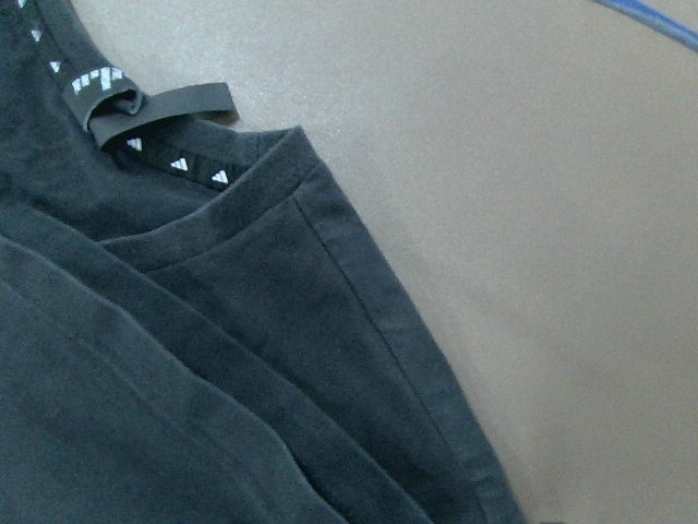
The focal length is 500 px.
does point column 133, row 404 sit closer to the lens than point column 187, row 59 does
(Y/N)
Y

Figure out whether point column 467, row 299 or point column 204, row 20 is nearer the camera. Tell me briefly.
Point column 467, row 299 is nearer.

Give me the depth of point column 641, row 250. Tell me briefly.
It's about 0.168 m away.

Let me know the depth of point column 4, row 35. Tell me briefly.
The camera is 0.209 m from point column 4, row 35.

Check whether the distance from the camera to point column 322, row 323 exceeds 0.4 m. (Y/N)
N

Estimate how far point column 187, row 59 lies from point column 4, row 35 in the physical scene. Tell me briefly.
0.078 m or so.

